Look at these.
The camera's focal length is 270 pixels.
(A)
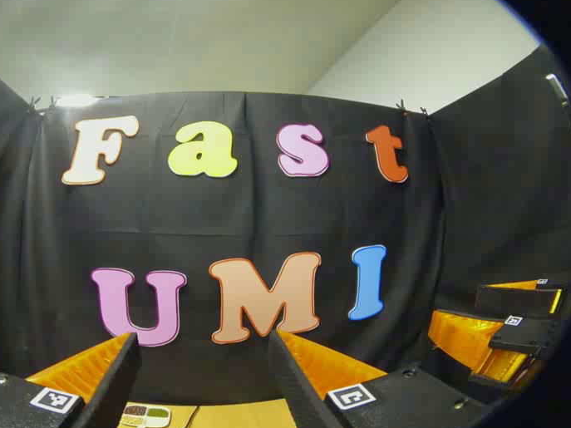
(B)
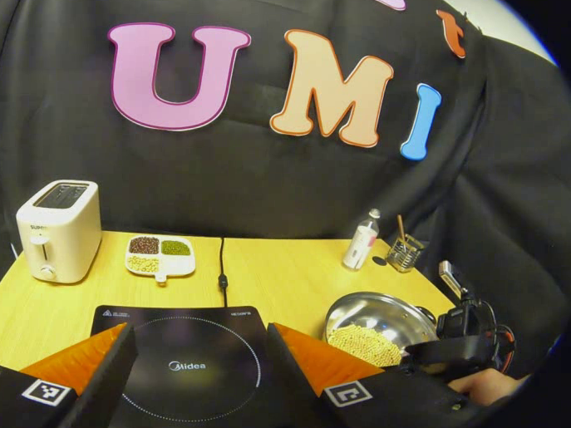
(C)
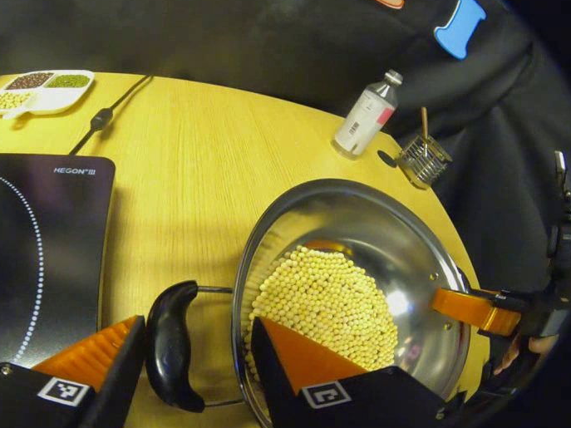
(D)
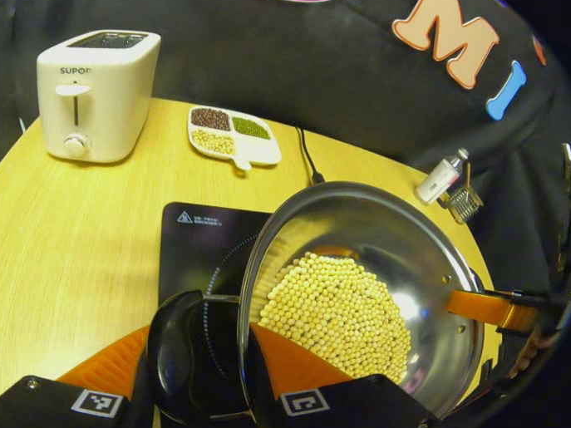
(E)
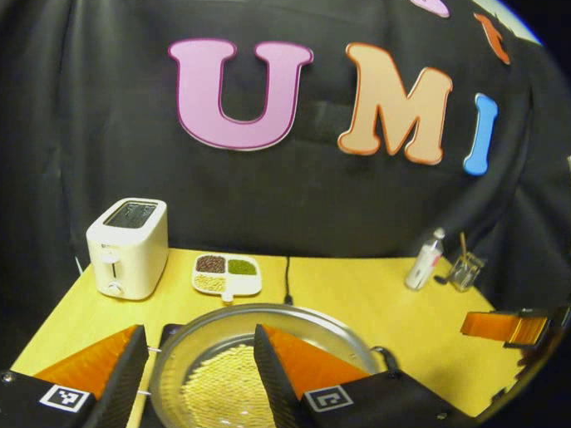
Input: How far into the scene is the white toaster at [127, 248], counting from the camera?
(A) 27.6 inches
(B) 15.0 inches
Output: (B) 15.0 inches
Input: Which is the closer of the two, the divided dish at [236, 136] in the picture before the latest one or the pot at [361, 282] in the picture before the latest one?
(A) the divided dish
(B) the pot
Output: (B) the pot
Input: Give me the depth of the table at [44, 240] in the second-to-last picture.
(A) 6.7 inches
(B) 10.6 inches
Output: (A) 6.7 inches
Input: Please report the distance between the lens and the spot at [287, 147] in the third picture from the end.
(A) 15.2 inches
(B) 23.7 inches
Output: (A) 15.2 inches
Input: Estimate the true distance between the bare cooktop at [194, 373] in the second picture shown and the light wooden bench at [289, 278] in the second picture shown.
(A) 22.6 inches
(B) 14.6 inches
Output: (B) 14.6 inches
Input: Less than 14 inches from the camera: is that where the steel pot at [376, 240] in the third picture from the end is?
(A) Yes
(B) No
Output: (A) Yes
